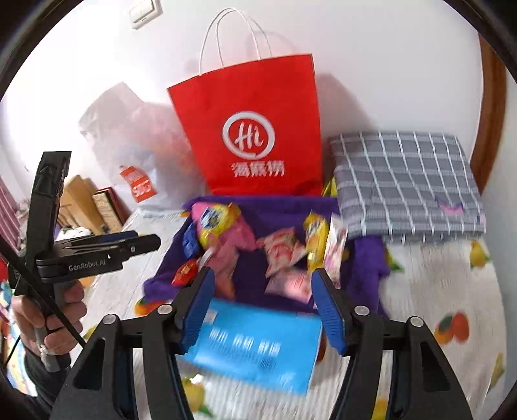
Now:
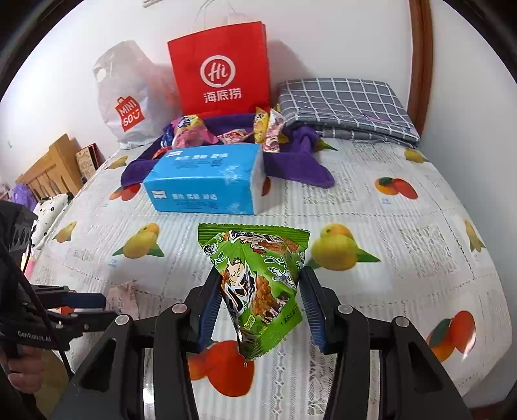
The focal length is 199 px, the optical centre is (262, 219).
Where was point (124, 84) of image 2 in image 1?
[122, 152]
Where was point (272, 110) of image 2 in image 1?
[333, 220]
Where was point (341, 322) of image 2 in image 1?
on the gripper
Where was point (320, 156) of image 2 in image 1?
[385, 291]
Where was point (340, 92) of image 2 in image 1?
[408, 158]
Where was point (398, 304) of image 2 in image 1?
out of view
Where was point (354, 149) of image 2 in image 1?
[422, 262]
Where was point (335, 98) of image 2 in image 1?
[403, 170]
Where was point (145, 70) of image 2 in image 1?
[147, 128]
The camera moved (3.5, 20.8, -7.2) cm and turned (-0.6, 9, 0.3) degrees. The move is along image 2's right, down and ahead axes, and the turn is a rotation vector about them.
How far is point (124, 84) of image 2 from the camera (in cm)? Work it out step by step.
In image 1: (122, 152)
Lens distortion: too large to triangulate
Estimated depth ≈ 31.9 cm
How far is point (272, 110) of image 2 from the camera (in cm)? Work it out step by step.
In image 1: (333, 220)
Lens distortion: too large to triangulate
Estimated depth ≈ 34.4 cm
